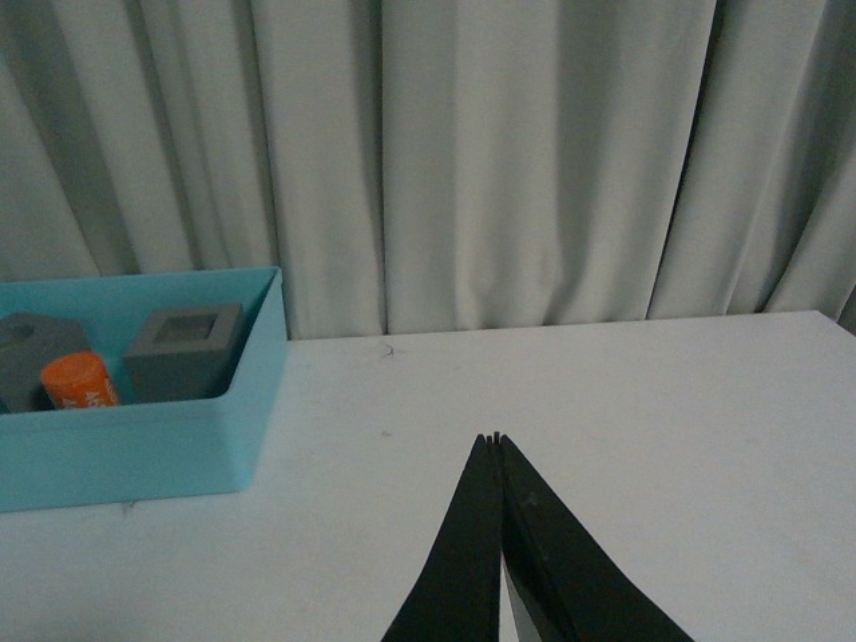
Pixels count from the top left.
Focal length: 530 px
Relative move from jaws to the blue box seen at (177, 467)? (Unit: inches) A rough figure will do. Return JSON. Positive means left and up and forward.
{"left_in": 8, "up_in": -9, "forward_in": 9}

